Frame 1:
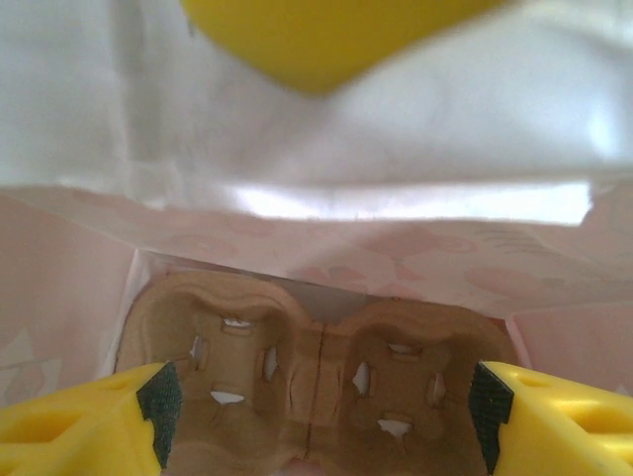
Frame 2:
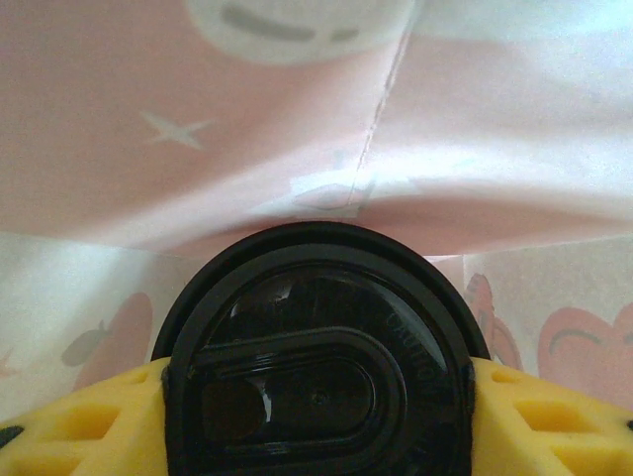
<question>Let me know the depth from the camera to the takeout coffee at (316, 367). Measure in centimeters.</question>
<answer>8.4 cm</answer>
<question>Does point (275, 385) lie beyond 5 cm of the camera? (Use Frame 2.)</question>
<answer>yes</answer>
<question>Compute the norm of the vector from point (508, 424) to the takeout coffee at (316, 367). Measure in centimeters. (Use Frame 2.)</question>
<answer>3.8 cm</answer>
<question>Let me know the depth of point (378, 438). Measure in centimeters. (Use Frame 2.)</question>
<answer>8.1 cm</answer>
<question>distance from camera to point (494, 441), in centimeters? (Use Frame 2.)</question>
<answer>6.9 cm</answer>
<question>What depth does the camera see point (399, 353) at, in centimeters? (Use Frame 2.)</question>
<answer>8.5 cm</answer>
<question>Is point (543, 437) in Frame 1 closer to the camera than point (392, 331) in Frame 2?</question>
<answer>yes</answer>
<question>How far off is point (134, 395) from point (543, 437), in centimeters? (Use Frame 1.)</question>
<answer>7.4 cm</answer>
